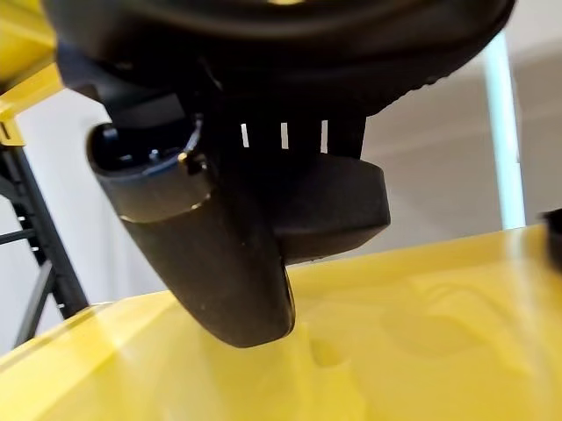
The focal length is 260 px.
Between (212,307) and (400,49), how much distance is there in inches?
3.05

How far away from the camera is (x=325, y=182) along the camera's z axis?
8.9cm

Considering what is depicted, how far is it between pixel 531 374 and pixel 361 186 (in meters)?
0.132

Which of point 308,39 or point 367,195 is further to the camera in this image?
point 367,195

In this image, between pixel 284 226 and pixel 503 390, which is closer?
pixel 284 226

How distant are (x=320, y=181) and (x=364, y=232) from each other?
0.077 ft

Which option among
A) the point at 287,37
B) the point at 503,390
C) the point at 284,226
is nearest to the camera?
the point at 287,37

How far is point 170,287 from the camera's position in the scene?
0.228 ft

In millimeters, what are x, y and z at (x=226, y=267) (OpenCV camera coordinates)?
(-14, 13, 68)

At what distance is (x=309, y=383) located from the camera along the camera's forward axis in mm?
155

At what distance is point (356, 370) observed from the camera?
15.6 centimetres

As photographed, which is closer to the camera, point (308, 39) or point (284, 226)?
point (308, 39)

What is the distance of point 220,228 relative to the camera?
0.064m

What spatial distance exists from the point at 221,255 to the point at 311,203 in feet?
0.115

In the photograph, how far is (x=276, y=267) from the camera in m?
0.078

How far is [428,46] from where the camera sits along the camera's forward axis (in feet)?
0.194

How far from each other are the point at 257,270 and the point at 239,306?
11 millimetres

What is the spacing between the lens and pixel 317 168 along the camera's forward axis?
0.090m

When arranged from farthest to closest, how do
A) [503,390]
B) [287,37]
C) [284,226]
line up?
[503,390]
[284,226]
[287,37]

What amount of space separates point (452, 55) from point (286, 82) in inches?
1.53

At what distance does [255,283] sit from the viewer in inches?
2.86

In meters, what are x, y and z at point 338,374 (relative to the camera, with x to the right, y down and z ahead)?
(0.035, 0.092, 0.156)

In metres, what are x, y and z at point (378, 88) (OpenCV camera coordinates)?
(0.027, -0.035, 0.073)
